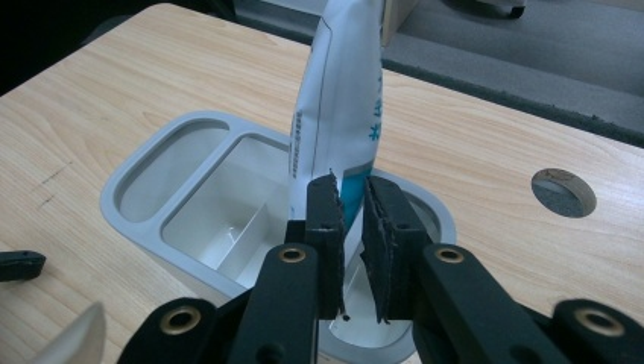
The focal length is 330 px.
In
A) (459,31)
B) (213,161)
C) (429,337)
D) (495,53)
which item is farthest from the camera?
(459,31)

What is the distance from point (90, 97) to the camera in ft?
1.152

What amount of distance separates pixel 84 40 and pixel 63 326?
4.628 ft

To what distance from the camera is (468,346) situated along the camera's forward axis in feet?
0.165

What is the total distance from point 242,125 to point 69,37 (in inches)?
57.02

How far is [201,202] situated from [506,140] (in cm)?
28.0

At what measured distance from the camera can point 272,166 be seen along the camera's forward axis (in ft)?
0.608

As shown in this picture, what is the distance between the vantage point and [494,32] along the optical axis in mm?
1465

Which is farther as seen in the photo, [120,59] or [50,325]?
[120,59]

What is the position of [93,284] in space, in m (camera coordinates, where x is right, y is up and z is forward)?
(-0.164, -0.074, 0.236)

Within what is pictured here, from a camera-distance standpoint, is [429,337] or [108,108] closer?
[429,337]

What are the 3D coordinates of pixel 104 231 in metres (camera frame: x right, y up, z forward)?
(-0.172, -0.039, 0.260)

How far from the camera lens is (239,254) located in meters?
0.225

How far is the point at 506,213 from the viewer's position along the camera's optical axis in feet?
0.868

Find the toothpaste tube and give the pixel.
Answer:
(342, 97)

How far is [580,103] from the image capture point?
47.28 inches

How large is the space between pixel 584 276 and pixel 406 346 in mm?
221

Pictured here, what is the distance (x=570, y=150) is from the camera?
0.987ft
